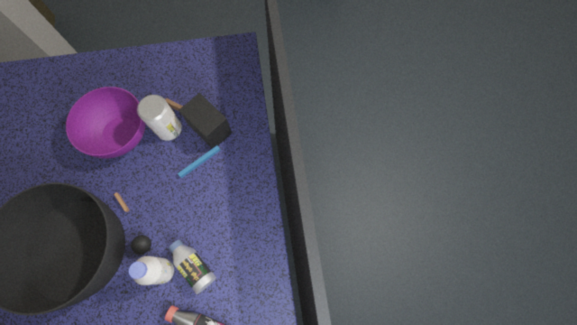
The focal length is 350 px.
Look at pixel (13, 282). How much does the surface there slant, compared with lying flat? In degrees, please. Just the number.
80
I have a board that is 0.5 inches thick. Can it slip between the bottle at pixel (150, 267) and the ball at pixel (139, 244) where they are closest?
Yes
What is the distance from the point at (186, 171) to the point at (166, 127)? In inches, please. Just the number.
4.4
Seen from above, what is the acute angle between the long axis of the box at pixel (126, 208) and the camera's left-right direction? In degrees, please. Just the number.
52
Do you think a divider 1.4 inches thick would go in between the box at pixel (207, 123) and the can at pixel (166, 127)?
No
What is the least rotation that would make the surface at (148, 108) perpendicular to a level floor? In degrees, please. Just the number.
90
